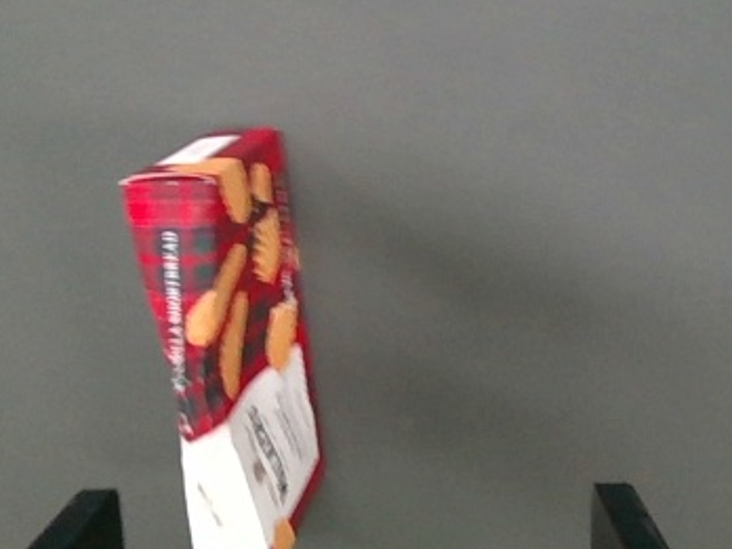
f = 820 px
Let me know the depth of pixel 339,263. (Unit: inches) 18.2
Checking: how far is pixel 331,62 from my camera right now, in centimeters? 42.3
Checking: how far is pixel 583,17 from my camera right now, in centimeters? 39.5
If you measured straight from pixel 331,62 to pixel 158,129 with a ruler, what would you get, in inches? 4.1
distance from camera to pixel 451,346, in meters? 0.468
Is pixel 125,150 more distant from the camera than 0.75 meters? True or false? false
